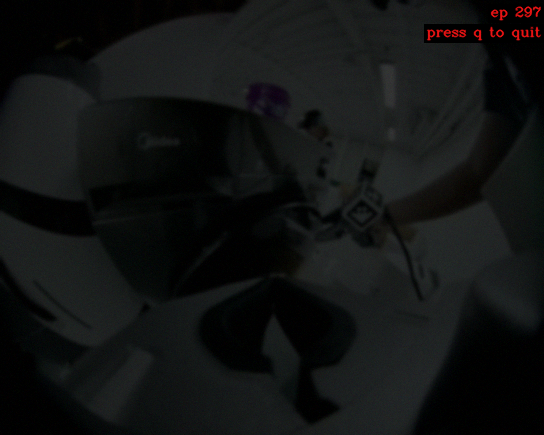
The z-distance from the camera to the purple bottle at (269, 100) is 33.2 centimeters.
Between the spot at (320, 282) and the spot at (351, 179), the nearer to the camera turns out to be the spot at (320, 282).
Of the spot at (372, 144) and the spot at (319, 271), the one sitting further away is the spot at (372, 144).
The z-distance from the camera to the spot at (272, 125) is 17.3 centimeters.
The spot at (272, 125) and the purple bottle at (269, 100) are 28.8 centimeters apart.
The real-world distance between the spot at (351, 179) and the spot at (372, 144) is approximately 166.4 centimeters.
